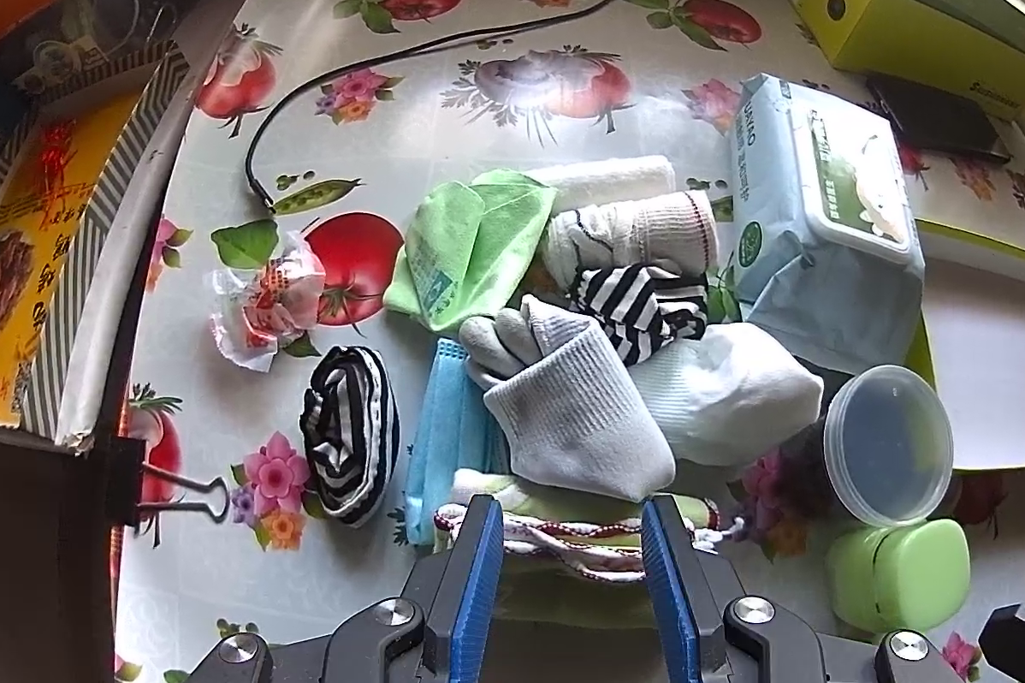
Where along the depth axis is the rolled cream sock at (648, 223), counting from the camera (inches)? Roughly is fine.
It's about 9 in away.
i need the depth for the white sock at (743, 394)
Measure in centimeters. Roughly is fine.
Somewhere near 20 cm.
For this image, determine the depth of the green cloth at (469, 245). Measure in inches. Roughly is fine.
9 in, roughly.
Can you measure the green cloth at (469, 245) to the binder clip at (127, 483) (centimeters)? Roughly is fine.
It comes to 24 cm.
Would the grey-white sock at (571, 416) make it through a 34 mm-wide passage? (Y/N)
N.
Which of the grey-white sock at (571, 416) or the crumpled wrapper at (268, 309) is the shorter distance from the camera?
It's the grey-white sock.
